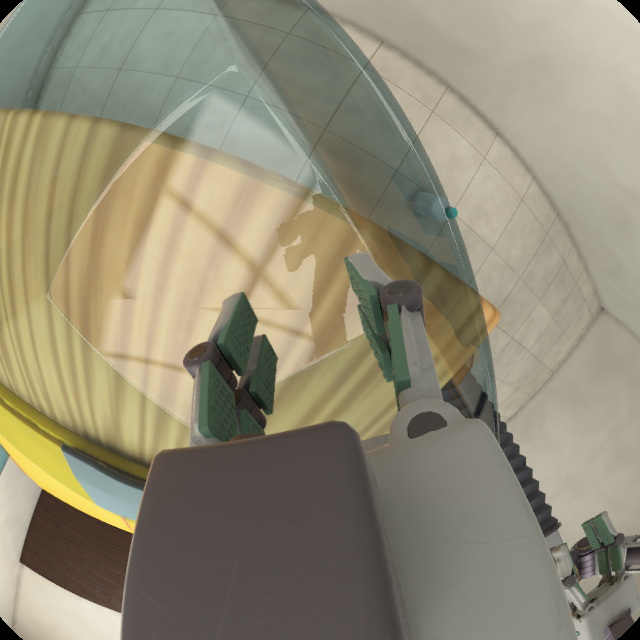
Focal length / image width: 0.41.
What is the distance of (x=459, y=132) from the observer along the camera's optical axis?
2.441 feet

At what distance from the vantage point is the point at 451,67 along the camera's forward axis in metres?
0.513

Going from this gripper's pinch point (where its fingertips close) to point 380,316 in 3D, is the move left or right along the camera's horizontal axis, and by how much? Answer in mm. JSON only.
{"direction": "right", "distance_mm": 29}

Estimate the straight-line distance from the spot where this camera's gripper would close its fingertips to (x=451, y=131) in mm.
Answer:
1081

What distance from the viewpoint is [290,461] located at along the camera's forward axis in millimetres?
25

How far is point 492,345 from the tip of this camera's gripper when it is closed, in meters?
1.609

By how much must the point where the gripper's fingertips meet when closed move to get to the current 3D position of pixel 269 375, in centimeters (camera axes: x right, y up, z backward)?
(-2.2, -2.6, -0.3)

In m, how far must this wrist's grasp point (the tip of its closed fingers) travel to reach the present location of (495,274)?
1.320

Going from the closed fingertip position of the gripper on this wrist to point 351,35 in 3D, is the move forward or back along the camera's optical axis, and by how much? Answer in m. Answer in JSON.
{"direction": "forward", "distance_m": 0.395}

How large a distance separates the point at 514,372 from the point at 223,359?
6.806ft

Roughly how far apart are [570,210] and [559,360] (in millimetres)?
1436

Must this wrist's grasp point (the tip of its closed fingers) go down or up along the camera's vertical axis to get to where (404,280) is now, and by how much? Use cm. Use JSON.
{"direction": "up", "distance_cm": 1.9}

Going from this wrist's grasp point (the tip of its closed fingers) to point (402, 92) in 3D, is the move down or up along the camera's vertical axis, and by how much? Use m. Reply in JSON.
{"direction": "up", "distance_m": 0.824}

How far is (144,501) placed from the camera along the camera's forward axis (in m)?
0.023

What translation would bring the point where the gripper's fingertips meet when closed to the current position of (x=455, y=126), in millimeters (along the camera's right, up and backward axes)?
(531, 755, -595)

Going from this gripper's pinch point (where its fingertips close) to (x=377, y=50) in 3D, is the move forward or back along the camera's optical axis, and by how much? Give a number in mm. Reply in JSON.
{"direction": "forward", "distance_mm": 432}

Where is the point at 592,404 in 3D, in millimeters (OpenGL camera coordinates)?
(2141, -664, -1187)

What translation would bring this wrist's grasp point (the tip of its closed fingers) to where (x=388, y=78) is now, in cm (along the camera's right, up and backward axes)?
(25.0, 86.4, -49.8)

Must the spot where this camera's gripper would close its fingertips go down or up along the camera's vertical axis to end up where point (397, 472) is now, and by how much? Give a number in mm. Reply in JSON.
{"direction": "down", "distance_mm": 22}

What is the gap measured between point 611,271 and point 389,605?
6.187ft
